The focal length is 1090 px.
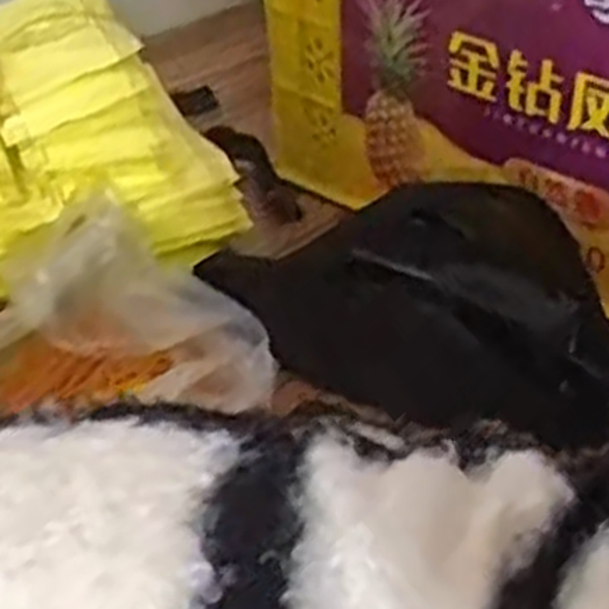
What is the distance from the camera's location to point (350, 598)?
27.7cm

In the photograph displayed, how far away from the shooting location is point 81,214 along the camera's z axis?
0.643m

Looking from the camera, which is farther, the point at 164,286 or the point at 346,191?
the point at 346,191

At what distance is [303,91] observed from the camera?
809mm

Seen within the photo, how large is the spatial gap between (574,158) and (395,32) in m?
0.150

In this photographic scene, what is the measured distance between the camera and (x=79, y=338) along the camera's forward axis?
0.621m

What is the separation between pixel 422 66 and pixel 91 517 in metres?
0.481

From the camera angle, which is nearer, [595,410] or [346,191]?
[595,410]

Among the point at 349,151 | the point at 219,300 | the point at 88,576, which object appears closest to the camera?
the point at 88,576

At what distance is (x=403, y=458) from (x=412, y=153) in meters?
0.460

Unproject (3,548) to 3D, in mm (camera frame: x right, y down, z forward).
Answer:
(-73, 60, 283)

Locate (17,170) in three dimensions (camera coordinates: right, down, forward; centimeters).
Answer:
(-16.6, -7.9, 67.2)

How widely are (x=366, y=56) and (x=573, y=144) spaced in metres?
0.169

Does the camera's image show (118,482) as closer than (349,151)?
Yes

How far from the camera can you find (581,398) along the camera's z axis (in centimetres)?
58.1

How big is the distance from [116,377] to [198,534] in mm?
344

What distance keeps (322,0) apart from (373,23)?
0.049 meters

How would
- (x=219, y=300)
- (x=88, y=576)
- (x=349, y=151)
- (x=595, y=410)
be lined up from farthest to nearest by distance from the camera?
(x=349, y=151) → (x=219, y=300) → (x=595, y=410) → (x=88, y=576)

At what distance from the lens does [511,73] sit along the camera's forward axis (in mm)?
654

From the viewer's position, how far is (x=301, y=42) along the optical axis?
0.787 meters

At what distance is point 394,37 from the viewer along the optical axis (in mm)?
712

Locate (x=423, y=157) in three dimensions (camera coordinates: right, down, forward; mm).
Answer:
(82, -101, 740)

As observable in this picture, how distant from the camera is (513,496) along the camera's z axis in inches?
11.40
